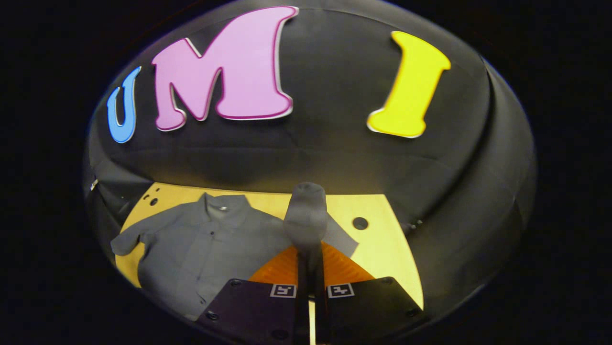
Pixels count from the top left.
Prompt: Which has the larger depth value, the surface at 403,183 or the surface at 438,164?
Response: the surface at 403,183

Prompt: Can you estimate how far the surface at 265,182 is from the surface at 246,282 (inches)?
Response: 17.1 inches

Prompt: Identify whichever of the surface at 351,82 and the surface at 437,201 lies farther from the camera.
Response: the surface at 437,201

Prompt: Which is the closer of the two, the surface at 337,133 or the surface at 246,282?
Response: the surface at 246,282

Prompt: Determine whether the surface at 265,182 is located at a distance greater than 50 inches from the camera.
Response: nope

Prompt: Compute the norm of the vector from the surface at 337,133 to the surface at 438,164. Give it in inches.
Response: 14.8 inches

